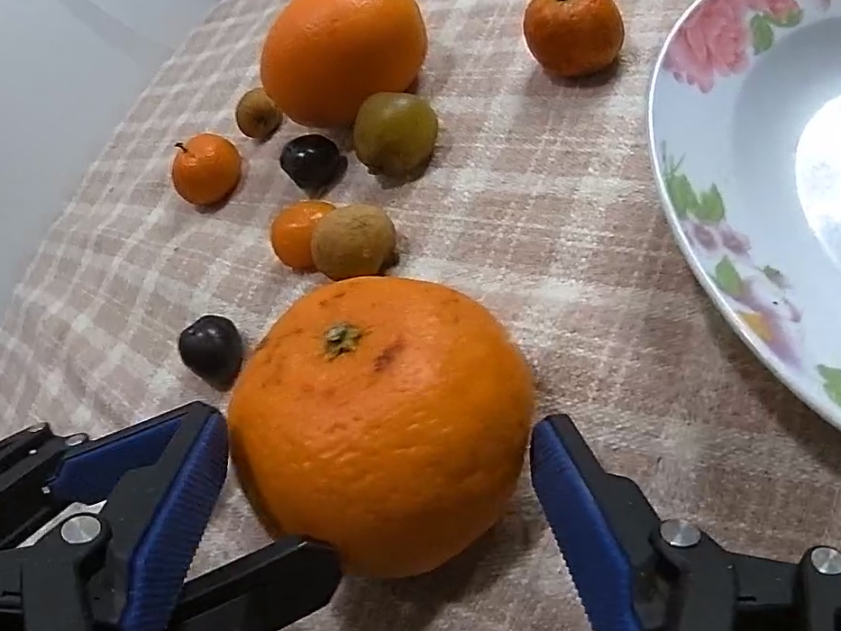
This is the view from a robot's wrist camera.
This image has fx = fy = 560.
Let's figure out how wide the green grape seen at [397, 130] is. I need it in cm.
Just about 3.1 centimetres.
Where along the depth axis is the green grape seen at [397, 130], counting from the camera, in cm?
Looks like 20.0 centimetres.
